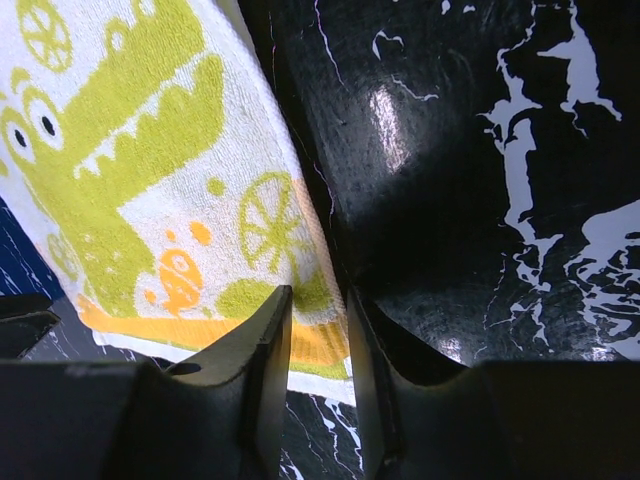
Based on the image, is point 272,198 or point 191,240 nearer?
point 272,198

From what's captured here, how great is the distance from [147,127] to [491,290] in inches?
5.49

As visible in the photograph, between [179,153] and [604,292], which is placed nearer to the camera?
[604,292]

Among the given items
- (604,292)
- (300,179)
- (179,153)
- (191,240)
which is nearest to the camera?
(604,292)

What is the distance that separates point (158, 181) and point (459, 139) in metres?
0.124

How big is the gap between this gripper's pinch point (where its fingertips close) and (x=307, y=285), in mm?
7

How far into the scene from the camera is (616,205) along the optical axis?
9.3cm

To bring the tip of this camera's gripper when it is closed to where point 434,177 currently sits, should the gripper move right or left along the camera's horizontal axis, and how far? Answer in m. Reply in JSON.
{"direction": "right", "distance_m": 0.034}

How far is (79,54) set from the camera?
0.153 meters

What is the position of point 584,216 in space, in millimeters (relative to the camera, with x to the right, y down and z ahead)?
(66, -7, 98)

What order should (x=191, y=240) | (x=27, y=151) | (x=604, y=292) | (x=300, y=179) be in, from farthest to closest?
(x=27, y=151) > (x=191, y=240) > (x=300, y=179) > (x=604, y=292)

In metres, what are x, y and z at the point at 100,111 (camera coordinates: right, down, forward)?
(-0.094, -0.056, 0.163)

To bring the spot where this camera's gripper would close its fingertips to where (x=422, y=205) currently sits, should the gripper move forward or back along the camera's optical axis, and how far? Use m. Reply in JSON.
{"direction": "back", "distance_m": 0.030}

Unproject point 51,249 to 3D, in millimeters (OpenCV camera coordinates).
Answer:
(-183, 3, 260)

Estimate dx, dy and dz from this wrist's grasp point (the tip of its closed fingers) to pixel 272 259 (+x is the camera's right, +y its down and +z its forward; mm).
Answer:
(-19, -13, 6)

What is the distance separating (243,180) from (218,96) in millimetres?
30

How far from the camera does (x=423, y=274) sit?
131 mm

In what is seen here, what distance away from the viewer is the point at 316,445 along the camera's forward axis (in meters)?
0.227

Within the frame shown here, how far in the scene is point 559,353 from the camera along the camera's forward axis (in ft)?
0.395

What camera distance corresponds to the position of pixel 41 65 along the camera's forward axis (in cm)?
16.9

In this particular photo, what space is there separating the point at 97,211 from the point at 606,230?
0.718ft

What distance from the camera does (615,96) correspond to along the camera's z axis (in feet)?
0.275

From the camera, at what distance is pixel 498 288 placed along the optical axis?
120 mm

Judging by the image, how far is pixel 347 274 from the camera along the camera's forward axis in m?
0.148

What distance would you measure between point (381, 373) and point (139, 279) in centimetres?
18.3

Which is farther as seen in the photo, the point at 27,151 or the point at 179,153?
the point at 27,151

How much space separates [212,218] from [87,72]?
3.02 inches
